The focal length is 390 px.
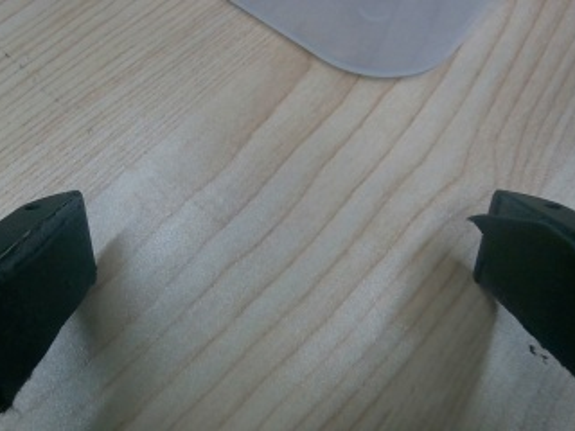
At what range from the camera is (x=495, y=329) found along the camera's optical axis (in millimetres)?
96

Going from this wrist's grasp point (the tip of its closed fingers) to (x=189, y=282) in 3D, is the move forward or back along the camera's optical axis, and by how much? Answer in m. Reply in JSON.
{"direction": "back", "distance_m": 0.018}

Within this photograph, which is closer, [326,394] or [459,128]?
[326,394]

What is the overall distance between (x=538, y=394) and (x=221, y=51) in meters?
0.12

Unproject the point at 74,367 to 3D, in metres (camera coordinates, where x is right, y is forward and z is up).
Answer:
(-0.048, 0.085, -0.035)

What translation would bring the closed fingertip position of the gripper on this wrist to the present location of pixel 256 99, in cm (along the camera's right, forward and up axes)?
(-1.1, 0.4, 3.7)

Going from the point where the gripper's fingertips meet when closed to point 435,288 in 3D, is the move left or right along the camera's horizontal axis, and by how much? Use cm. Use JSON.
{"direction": "right", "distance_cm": 3.5}

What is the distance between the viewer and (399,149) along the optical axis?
113 mm

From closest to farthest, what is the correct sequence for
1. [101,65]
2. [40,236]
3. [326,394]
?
[40,236] → [326,394] → [101,65]

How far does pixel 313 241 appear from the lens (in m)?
0.10

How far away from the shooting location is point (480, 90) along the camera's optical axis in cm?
12.3

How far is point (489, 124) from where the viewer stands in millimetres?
119

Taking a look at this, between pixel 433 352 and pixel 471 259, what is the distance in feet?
0.09

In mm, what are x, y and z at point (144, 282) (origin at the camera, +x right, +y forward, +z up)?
(-35, 93, -16)

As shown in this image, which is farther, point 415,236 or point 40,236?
point 415,236

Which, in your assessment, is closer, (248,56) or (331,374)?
(331,374)

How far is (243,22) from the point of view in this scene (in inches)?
5.02

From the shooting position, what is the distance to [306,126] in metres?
0.11

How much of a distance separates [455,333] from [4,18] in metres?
0.17

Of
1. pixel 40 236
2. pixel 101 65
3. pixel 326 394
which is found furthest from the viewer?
pixel 101 65

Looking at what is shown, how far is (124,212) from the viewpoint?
99 millimetres

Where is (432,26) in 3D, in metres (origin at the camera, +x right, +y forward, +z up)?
(0.047, 0.131, 0.062)

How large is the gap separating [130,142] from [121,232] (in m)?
0.03

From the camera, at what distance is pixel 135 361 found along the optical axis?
0.283 ft

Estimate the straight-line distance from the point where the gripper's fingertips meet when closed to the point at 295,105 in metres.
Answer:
0.04

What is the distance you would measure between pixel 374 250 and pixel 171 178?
0.06 m

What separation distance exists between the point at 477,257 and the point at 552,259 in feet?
0.10
